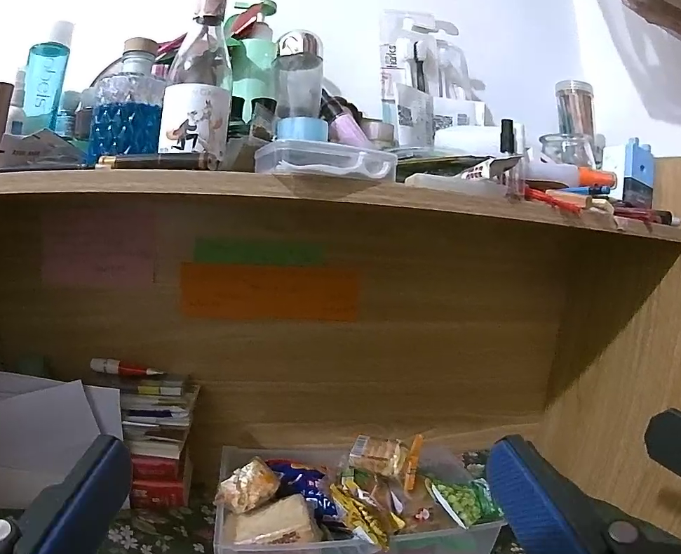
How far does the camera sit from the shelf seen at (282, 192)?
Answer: The shelf seen at (282, 192) sits about 26.6 cm away.
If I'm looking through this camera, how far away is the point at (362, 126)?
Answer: Around 43.3 cm.
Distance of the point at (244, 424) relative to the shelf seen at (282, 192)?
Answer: I get 34.4 cm.
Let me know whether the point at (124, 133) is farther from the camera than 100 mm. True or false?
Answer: True.
